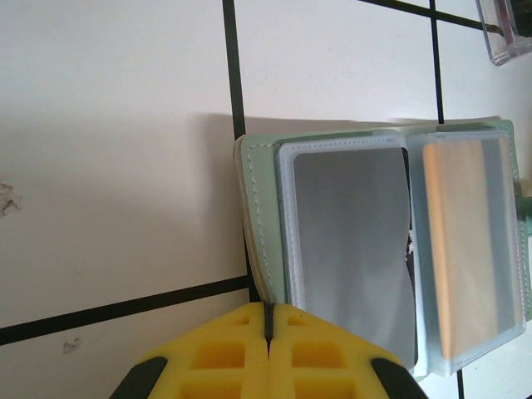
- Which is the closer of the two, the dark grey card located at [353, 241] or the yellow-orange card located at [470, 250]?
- The dark grey card is closer.
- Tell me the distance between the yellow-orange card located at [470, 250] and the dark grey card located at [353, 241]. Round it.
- 6cm or so.
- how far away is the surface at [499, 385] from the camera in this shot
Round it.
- The camera is 17cm from the surface at [499, 385].
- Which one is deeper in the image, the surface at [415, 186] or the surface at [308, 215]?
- It would be the surface at [415, 186].
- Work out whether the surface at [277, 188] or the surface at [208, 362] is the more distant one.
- My answer is the surface at [277, 188].
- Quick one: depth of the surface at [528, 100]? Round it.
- Depth: 18cm.
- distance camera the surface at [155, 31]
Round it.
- It's roughly 9cm from the lens.
